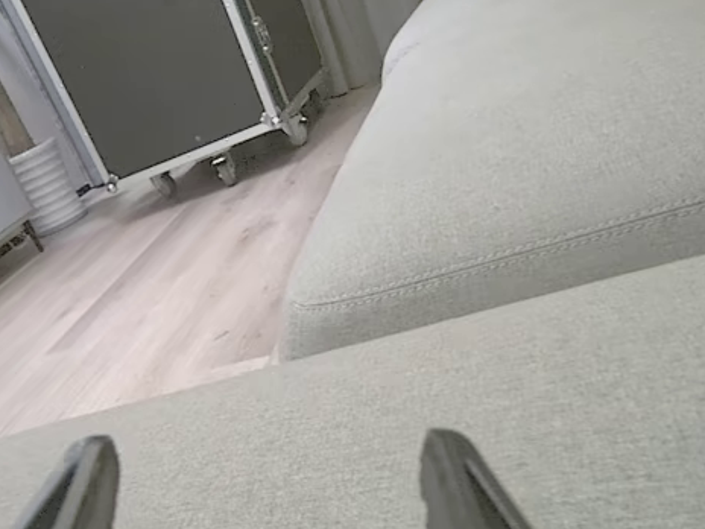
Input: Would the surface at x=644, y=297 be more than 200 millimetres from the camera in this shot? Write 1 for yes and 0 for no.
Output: 1
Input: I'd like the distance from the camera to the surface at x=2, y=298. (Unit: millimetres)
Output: 2501 millimetres
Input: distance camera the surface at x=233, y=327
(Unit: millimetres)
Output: 1502 millimetres
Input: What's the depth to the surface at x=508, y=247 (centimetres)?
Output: 54.6 centimetres
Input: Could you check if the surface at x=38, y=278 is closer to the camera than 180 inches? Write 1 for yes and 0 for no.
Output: 1
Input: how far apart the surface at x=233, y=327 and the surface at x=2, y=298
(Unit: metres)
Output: 1.393 metres
